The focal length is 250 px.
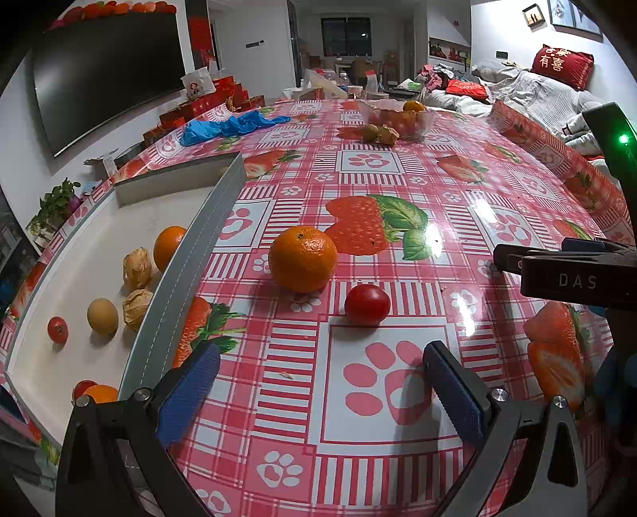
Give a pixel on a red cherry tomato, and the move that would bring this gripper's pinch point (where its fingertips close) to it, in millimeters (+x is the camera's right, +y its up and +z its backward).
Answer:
(366,304), offset (23, 19, 11)

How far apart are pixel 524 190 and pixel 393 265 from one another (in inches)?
9.87

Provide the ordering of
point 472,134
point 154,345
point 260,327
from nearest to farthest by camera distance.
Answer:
1. point 154,345
2. point 260,327
3. point 472,134

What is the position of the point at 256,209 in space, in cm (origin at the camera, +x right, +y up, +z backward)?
(-5.8, 5.7, -21.2)

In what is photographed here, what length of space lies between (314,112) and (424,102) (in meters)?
2.22

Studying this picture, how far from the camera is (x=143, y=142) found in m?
1.39

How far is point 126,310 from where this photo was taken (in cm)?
11.1

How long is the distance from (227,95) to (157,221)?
2.63 meters

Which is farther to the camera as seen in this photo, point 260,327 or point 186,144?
point 186,144

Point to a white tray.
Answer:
(95, 247)

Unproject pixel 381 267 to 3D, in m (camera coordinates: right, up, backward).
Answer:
(0.039, 0.003, -0.155)

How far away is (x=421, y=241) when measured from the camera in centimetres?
16.8

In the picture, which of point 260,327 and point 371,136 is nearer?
point 260,327

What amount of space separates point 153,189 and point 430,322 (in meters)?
0.33

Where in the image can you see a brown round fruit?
(102,315)

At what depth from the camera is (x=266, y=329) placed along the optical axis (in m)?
0.13

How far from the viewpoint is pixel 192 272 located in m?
0.14

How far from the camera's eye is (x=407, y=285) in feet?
0.47

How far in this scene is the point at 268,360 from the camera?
11.9 centimetres

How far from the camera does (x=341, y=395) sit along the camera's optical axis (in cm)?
10.5
